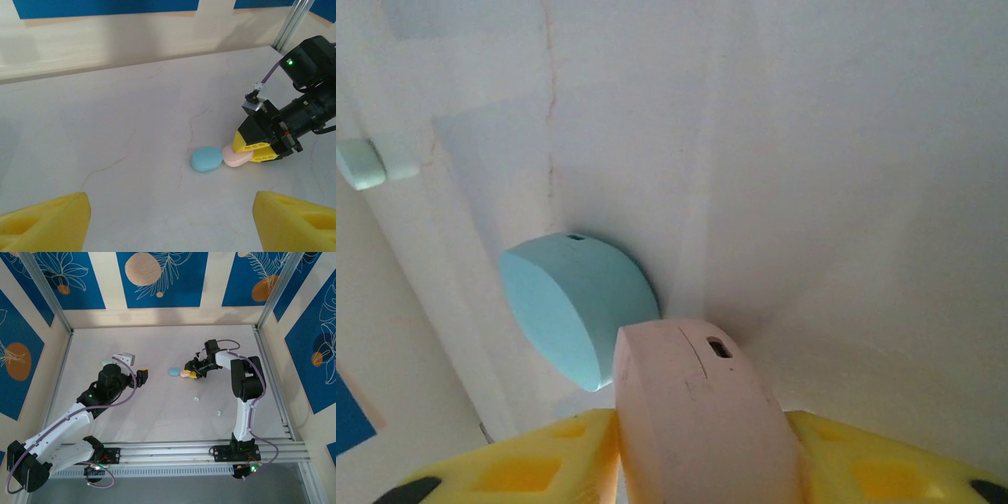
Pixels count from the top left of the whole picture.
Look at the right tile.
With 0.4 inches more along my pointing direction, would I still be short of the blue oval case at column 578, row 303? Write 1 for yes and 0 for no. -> 1
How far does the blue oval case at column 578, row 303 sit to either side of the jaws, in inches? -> Best guess: 1.2 inches left.
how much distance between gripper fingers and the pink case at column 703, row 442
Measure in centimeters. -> It's 2.9 centimeters.
